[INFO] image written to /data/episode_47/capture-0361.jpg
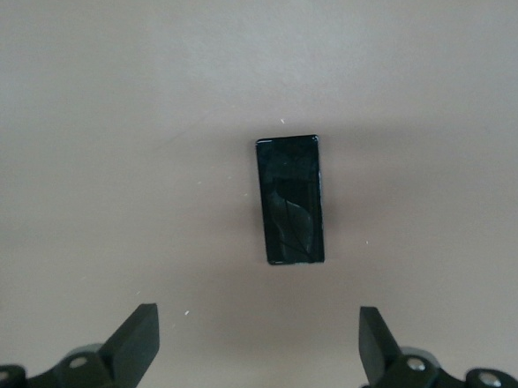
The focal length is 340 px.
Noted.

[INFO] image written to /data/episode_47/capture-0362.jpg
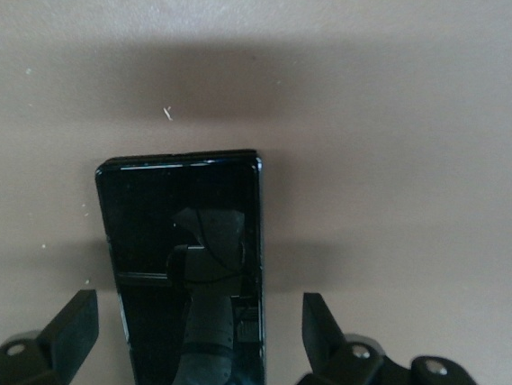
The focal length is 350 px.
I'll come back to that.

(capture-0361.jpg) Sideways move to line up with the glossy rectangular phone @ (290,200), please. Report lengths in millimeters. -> It comes to 20mm to the right.
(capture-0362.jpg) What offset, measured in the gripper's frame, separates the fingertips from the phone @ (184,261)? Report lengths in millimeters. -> 8mm to the left, 21mm up and 4mm back to get there.
